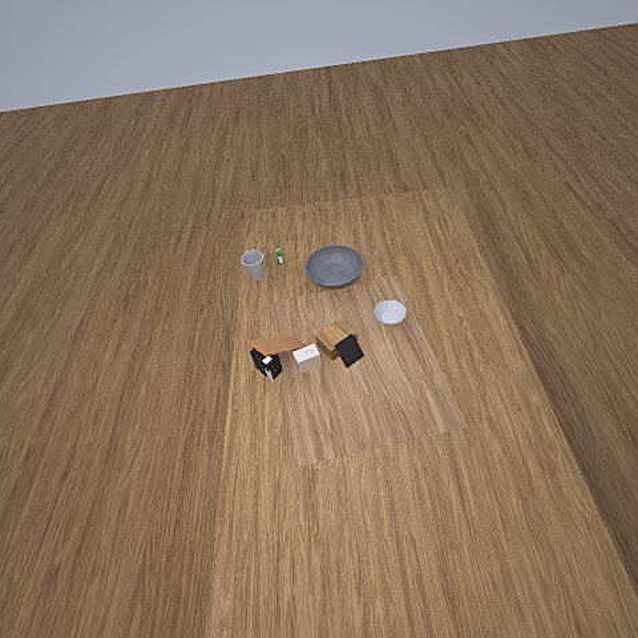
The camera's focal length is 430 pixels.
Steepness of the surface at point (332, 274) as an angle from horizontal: 1 degree
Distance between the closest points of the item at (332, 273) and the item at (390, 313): 11.1 cm
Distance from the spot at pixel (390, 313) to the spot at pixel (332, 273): 25.4 cm
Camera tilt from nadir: 40 degrees
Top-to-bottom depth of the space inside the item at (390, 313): 2.5 cm
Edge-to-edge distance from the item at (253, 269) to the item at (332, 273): 14.1 cm
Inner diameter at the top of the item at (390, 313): 9.1 cm
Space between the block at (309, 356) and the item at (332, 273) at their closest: 22.2 cm
